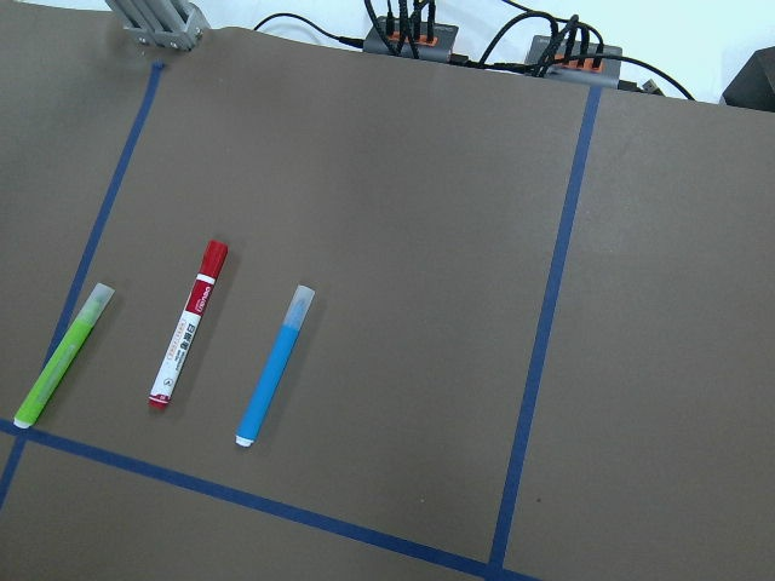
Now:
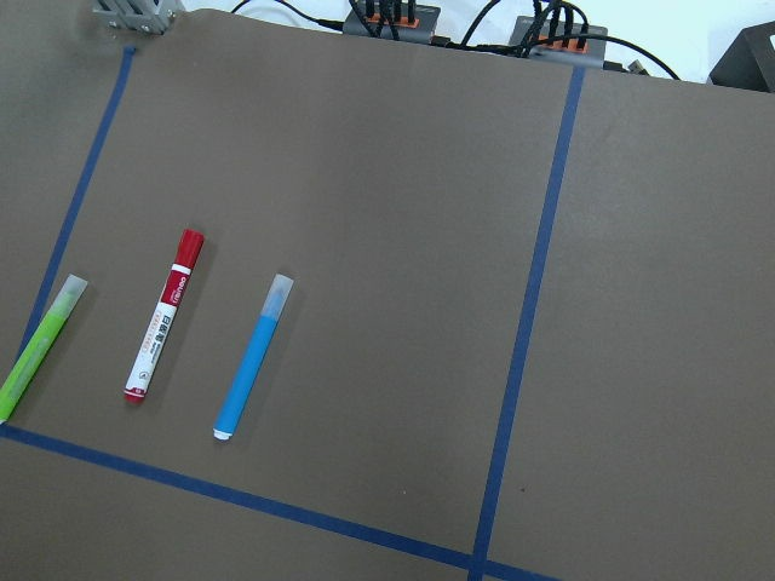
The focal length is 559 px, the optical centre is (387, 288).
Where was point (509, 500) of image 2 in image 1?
[525, 510]
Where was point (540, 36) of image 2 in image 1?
[557, 56]
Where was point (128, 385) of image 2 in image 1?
[153, 391]
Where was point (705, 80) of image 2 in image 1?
[718, 100]
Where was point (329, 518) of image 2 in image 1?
[348, 525]
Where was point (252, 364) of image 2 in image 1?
[274, 373]
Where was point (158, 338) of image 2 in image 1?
[182, 346]
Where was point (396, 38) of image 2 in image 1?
[416, 56]
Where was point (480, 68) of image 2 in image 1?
[498, 87]
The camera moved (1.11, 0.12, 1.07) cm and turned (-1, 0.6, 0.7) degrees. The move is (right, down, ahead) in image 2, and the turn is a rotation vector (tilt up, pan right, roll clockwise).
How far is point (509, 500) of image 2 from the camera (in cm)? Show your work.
Match in image 1: (525, 510)
Lens distortion: small
Without the rotation = (525, 510) rotated by (1, -0.6, -0.7) degrees = (521, 497)
Shift in x = 521 - 509 = 12 px
Pixels from centre = 521 - 387 = 134 px
Depth = (focal length · move right - pixels from centre · move ahead) / shift = (559 · 1.11 - 134 · 1.07) / 12 = (620.49 - 143.38) / 12 = 477.11 / 12 = 39.8 cm
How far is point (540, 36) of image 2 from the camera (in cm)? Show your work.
Match in image 1: (557, 56)
Lens distortion: small
Without the rotation = (557, 56) rotated by (1, -0.6, -0.7) degrees = (549, 43)
Shift in x = 549 - 540 = 9 px, too small to triangulate
Depth by eye ≈ 55.3 cm
